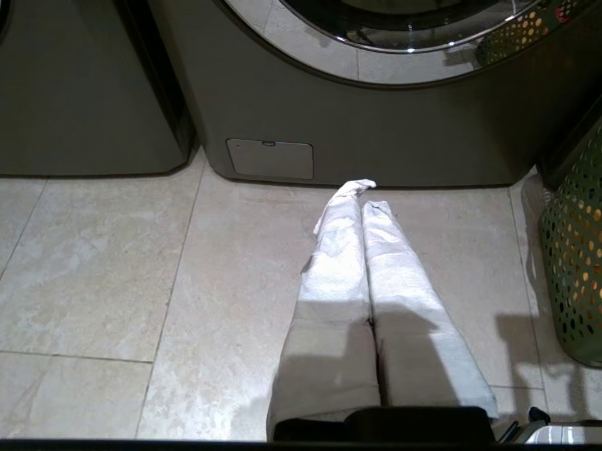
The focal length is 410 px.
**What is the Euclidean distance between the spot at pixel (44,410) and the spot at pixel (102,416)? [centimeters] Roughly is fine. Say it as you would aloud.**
Ten centimetres

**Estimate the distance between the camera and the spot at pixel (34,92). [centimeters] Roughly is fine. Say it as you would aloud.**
Sixty-seven centimetres

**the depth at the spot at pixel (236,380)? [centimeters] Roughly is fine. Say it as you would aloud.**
Sixty-eight centimetres

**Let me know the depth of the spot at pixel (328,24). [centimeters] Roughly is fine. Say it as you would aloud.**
Fifty-two centimetres

